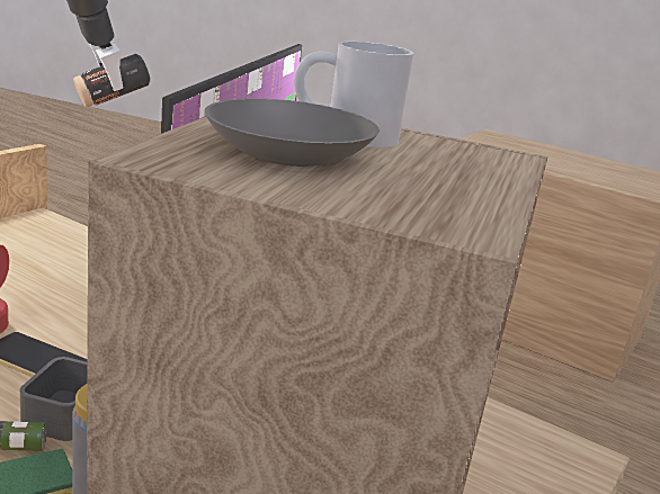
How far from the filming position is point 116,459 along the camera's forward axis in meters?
0.63

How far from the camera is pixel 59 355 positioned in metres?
1.07

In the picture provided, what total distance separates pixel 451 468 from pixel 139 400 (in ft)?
0.82

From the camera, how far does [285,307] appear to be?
20.97 inches

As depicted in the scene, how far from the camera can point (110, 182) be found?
1.788ft

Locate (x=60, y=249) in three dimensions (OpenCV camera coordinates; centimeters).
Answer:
(-50.6, 0.4, 141.4)

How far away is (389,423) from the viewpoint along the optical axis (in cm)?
53.7

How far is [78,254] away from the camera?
4.598ft

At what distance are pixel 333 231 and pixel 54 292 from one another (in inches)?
34.96

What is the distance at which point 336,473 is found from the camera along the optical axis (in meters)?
0.56

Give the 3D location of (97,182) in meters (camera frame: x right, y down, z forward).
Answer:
(-0.169, -0.047, 0.549)

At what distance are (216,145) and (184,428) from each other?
231 mm

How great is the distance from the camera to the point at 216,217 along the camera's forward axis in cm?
52.7
